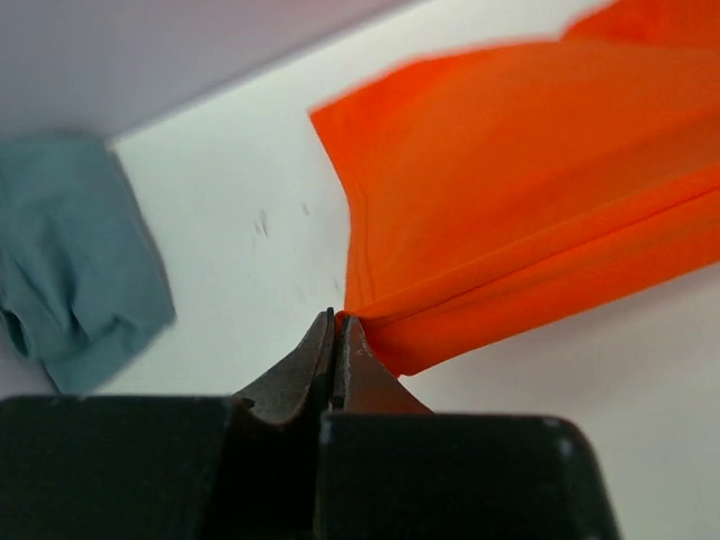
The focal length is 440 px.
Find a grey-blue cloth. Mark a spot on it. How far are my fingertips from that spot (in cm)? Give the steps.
Where the fingertips would meet: pixel (340, 325), depth ≈ 14.9 cm
Grey-blue cloth: pixel (86, 300), depth ≈ 45.5 cm
Forward = object depth - fingertip depth = 45.5 - 14.9 = 30.6 cm
Right of the fingertips ≈ -27.8 cm
Down from the fingertips ≈ 1.2 cm
Total distance = √(forward² + right² + down²) = √(30.6² + (-27.8)² + 1.2²) = 41.4 cm
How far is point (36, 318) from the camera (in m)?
0.439
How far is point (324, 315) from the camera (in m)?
0.141
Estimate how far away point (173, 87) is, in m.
0.480
